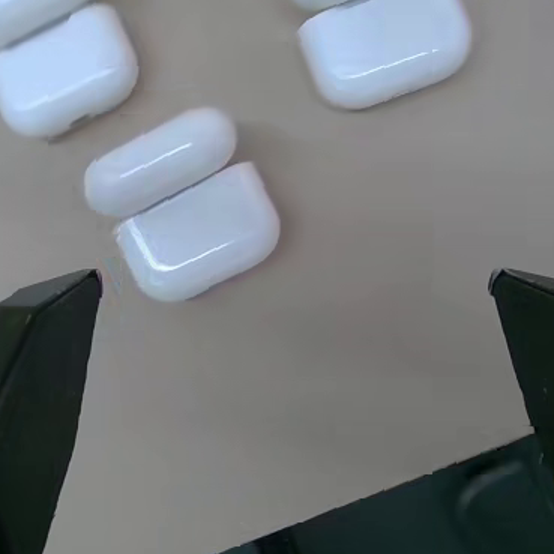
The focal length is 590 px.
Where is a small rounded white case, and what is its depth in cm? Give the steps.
Location: (382, 47)
Edges: (311, 72), (466, 15)
Span in the image = sqrt((466 - 311)^2 + (72 - 15)^2) = 165 px
Real span ≈ 4.6 cm
Depth = focal length * real span / span in the image = 590 * 4.6 / 165 = 16.4 cm
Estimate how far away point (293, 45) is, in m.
0.184
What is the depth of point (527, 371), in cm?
8.9
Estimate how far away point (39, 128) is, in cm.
17.9
